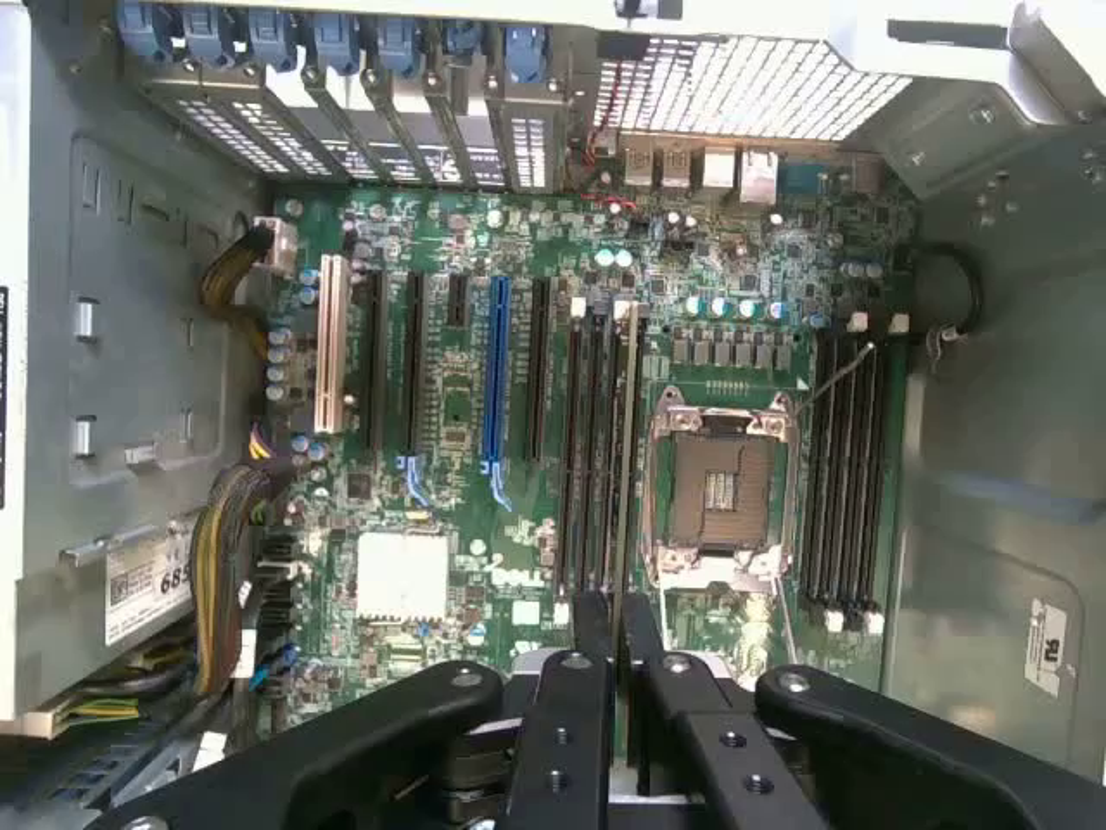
Input: How wide does the hand have to open to take the square processor socket at pixel column 723, row 474? Roughly is fine.
Output: 5 centimetres.
